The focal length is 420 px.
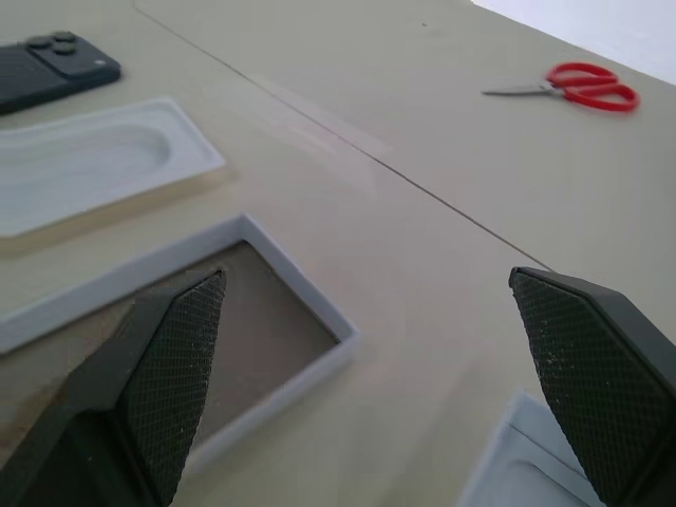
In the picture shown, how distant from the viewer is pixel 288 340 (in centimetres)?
19.0

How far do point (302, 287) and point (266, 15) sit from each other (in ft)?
1.29

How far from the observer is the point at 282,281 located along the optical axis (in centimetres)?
21.3

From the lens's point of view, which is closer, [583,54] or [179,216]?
[179,216]

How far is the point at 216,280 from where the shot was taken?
9.7cm

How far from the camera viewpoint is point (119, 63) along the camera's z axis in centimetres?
35.9

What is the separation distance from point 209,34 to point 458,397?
414 mm

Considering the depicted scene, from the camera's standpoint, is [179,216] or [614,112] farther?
[614,112]

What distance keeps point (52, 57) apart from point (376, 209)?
0.28 metres

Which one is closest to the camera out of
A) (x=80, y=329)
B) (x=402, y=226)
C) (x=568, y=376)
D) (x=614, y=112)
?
(x=568, y=376)

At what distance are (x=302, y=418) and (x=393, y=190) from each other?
165mm

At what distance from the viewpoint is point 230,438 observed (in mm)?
157

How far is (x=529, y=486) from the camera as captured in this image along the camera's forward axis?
0.539 feet

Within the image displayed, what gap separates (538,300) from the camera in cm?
9.1

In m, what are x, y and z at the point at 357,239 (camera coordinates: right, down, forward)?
(0.014, -0.008, 0.244)

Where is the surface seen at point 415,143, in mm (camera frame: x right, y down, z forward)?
(65, -86, 325)

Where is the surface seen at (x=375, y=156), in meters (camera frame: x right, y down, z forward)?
(0.031, -0.070, 0.306)

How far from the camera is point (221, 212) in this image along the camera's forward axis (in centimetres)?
24.6

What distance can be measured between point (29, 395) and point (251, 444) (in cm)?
9.0

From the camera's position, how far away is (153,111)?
302 mm

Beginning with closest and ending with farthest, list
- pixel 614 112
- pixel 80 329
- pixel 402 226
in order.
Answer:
pixel 80 329 < pixel 402 226 < pixel 614 112

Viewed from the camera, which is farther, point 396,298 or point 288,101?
point 288,101

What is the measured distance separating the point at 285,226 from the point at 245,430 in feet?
0.39
